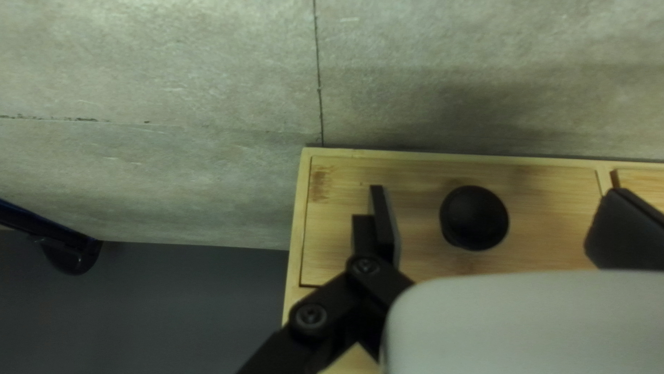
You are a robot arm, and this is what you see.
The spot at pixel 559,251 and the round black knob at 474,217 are 5 cm apart.
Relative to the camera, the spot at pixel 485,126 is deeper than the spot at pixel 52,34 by 4 cm.
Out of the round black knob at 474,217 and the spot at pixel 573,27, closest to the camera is the spot at pixel 573,27.
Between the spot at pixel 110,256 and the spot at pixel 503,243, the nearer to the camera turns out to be the spot at pixel 503,243.
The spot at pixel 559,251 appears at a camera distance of 18 cm.
